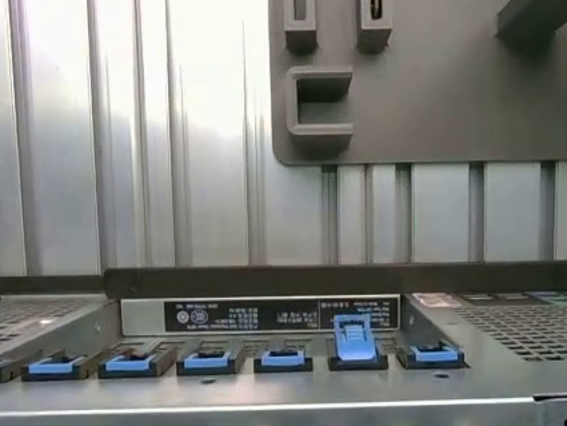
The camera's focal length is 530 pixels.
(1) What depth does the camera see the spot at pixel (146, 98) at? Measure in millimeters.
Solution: 289
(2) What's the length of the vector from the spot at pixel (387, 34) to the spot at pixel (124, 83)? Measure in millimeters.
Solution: 138
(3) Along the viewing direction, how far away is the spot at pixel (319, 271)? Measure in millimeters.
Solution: 267
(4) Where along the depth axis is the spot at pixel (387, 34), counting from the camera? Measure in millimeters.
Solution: 260
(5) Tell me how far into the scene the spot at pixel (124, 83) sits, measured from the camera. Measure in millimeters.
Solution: 290
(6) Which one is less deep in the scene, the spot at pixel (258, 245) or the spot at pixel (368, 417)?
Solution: spot at pixel (368, 417)
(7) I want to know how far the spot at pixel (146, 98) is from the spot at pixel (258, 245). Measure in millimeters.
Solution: 96
